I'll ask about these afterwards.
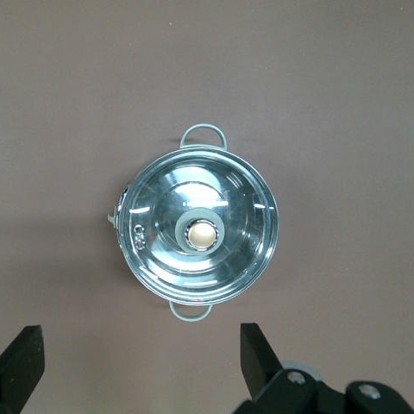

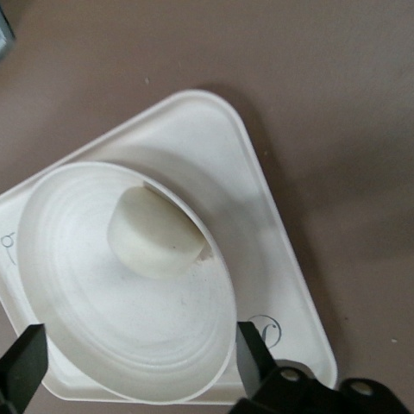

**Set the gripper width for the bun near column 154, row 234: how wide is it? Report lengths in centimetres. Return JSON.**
{"answer_cm": 6.2}

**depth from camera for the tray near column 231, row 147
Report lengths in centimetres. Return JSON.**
{"answer_cm": 20.7}

